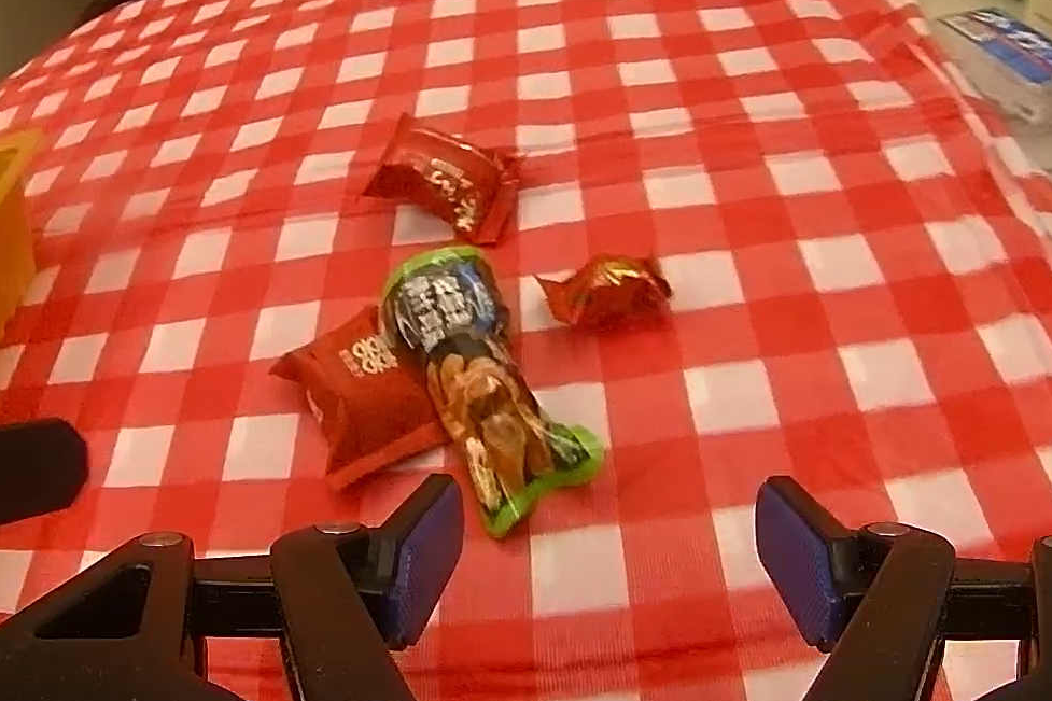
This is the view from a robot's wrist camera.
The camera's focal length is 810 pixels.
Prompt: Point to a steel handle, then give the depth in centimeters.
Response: Not visible

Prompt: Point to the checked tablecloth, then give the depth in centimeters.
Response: x=826, y=156, 34.6 cm

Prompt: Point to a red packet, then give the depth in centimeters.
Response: x=360, y=390, 25.3 cm

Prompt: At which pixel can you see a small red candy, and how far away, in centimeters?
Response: x=604, y=294, 28.3 cm

